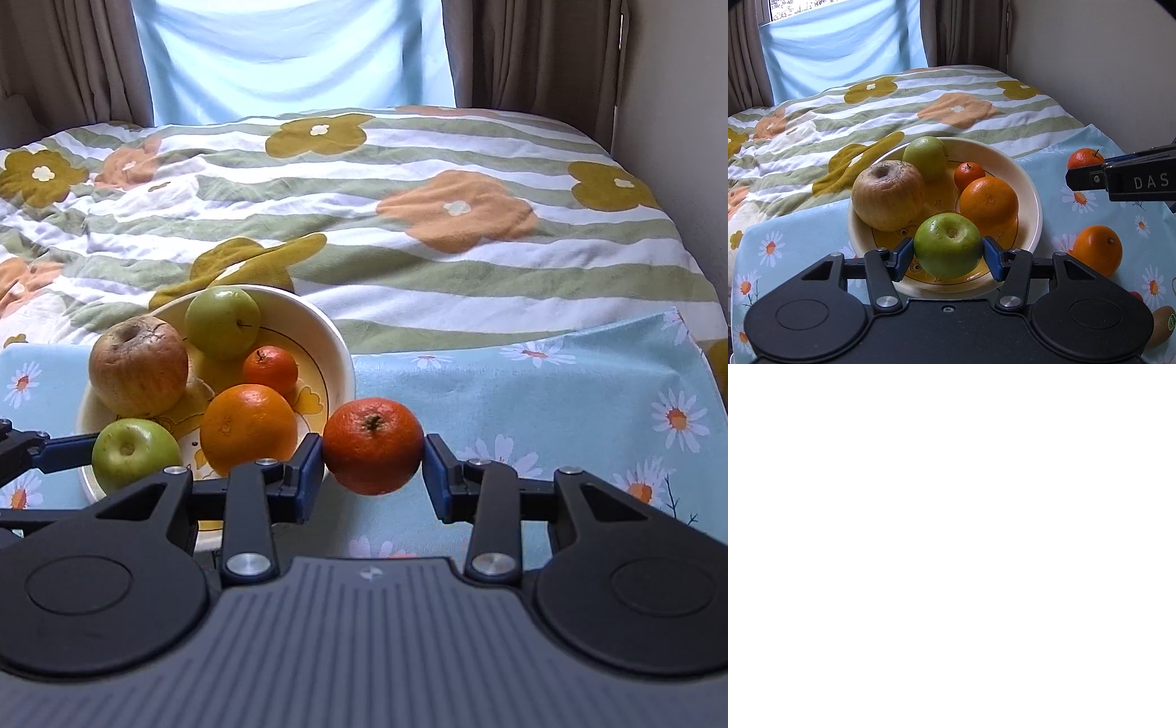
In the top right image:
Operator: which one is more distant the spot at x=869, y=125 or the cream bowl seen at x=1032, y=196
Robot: spot at x=869, y=125
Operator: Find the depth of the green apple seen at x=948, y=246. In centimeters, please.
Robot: 13.0
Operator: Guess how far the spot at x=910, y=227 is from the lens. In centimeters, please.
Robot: 21.9
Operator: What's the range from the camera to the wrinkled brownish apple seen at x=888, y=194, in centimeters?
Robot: 17.3
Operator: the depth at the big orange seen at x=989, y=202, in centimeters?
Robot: 18.7
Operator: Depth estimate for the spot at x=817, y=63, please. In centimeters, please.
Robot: 98.5
